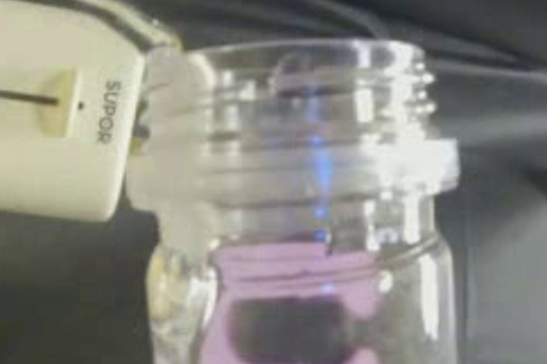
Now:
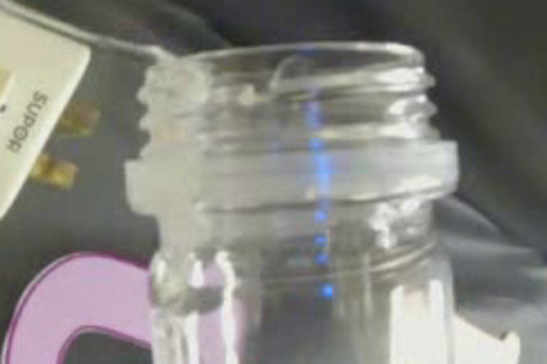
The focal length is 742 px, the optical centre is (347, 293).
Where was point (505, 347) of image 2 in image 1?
out of view
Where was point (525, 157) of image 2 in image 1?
out of view
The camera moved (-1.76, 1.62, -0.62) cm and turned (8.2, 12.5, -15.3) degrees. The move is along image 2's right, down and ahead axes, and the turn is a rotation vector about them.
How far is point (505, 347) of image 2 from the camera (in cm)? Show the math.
Same point in image 1: out of view, so can't triangulate
Depth: about 159.5 cm
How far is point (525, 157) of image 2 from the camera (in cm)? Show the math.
Same point in image 1: out of view, so can't triangulate
Depth: about 121.9 cm
